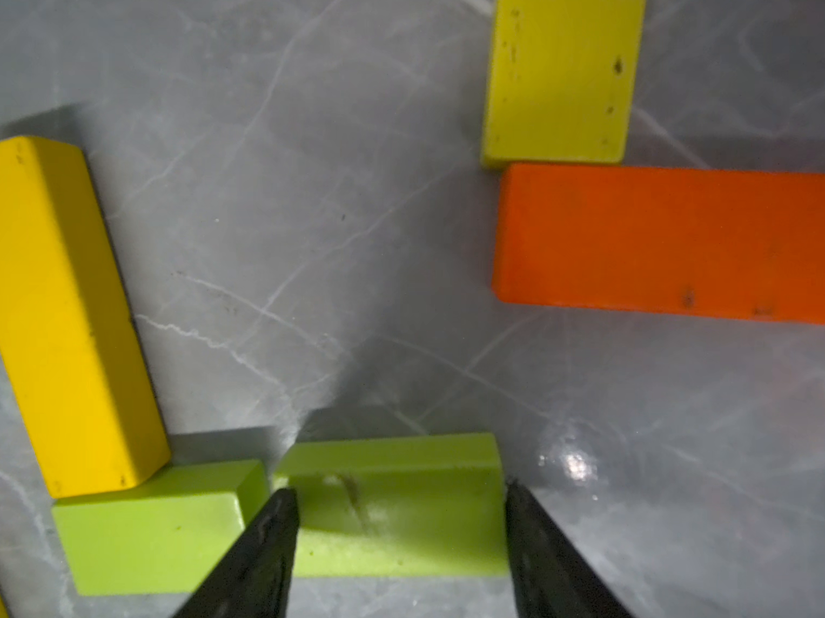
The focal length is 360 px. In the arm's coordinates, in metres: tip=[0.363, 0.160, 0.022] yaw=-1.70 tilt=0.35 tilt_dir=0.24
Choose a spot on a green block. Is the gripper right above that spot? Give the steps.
Green block: pixel (395, 545)
Going straight down, the gripper lands at: (387, 509)
Gap right in the picture: about 0.003 m
Gap up in the picture: about -0.005 m
Picture right, in the arm's axes = (cos(yaw), sin(yaw)) = (cos(-1.70), sin(-1.70)) = (-0.129, -0.992)
Picture up, in the arm's axes = (-sin(yaw), cos(yaw)) = (0.992, -0.129)
Move = gap right * picture right + gap up * picture up = 0.003 * (-0.129, -0.992) + (-0.005) * (0.992, -0.129) = (-0.005, -0.002) m
New position = tip + move = (0.363, 0.160) + (-0.005, -0.002) = (0.358, 0.158) m
Distance to move = sqrt((-0.005)^2 + (-0.002)^2) = 0.005 m
Lined up (within 0.02 m)? 0.005 < 0.02, so yes
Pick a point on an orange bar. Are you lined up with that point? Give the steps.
Orange bar: pixel (697, 242)
Going straight down, the gripper lands at: (387, 509)
Gap right in the picture: about 0.064 m
Gap up in the picture: about 0.065 m
Picture right, in the arm's axes = (cos(yaw), sin(yaw)) = (cos(-1.70), sin(-1.70)) = (-0.129, -0.992)
Picture up, in the arm's axes = (-sin(yaw), cos(yaw)) = (0.992, -0.129)
Move = gap right * picture right + gap up * picture up = 0.064 * (-0.129, -0.992) + 0.065 * (0.992, -0.129) = (0.056, -0.072) m
New position = tip + move = (0.363, 0.160) + (0.056, -0.072) = (0.419, 0.088) m
Distance to move = sqrt(0.056^2 + (-0.072)^2) = 0.091 m
Lined up (within 0.02 m)? 0.091 >= 0.02, so no
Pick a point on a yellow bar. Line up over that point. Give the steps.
Yellow bar: pixel (47, 315)
Going straight down, the gripper lands at: (387, 509)
Gap right in the picture: about -0.091 m
Gap up in the picture: about 0.046 m
Picture right, in the arm's axes = (cos(yaw), sin(yaw)) = (cos(-1.70), sin(-1.70)) = (-0.129, -0.992)
Picture up, in the arm's axes = (-sin(yaw), cos(yaw)) = (0.992, -0.129)
Move = gap right * picture right + gap up * picture up = -0.091 * (-0.129, -0.992) + 0.046 * (0.992, -0.129) = (0.057, 0.084) m
New position = tip + move = (0.363, 0.160) + (0.057, 0.084) = (0.420, 0.244) m
Distance to move = sqrt(0.057^2 + 0.084^2) = 0.102 m
Already lined up (within 0.02 m)? 0.102 >= 0.02, so no
